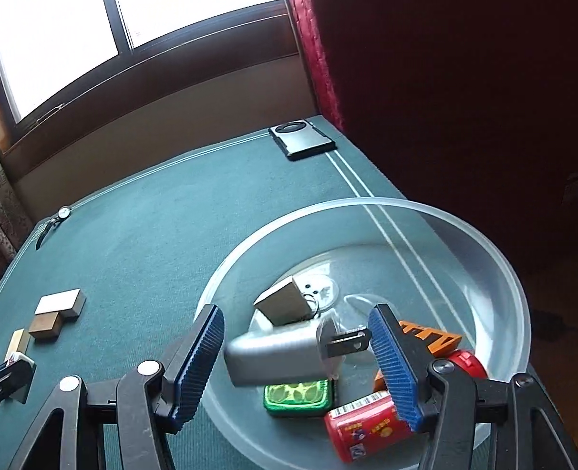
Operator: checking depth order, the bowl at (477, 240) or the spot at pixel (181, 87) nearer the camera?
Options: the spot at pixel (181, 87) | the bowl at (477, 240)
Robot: the bowl at (477, 240)
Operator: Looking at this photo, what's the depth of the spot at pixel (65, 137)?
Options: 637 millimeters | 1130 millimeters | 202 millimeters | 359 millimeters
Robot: 637 millimeters
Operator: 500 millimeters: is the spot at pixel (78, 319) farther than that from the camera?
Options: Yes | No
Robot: No
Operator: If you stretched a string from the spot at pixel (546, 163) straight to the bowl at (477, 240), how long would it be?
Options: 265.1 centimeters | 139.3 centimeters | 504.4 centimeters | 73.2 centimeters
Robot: 73.2 centimeters
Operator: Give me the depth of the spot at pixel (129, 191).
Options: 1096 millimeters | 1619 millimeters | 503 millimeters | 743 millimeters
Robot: 503 millimeters
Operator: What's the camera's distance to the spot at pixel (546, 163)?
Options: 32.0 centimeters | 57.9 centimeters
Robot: 57.9 centimeters
